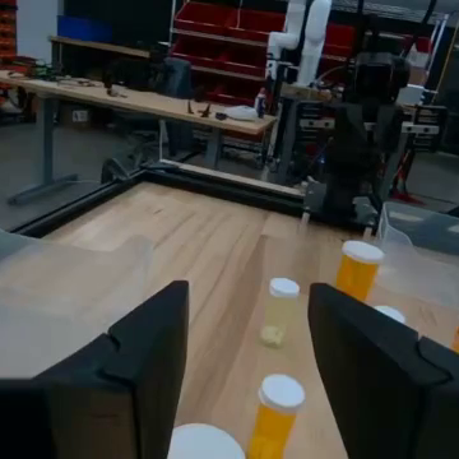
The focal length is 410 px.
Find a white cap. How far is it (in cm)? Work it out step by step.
Pixel: (281, 390)
Edge pixels: (261, 386), (303, 400)
Apparent span = sqrt((303 - 261)**2 + (400 - 386)**2) = 44 px
Actual span ~ 2.6 cm
Depth = focal length * actual span / apparent span = 410 * 2.6 / 44 = 24.2 cm
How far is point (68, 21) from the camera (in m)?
4.30
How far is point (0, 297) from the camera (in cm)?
38.5
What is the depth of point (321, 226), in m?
0.71
